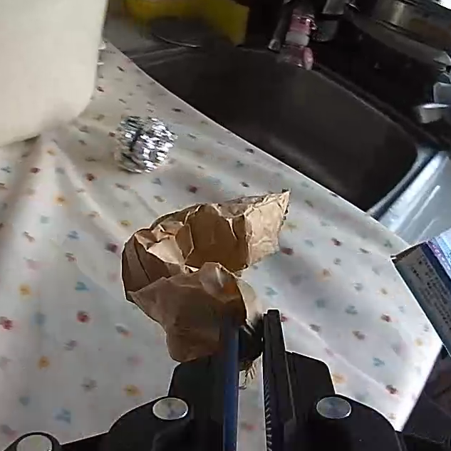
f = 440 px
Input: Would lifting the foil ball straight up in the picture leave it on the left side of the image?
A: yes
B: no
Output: A
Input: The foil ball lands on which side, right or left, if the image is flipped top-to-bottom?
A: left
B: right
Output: A
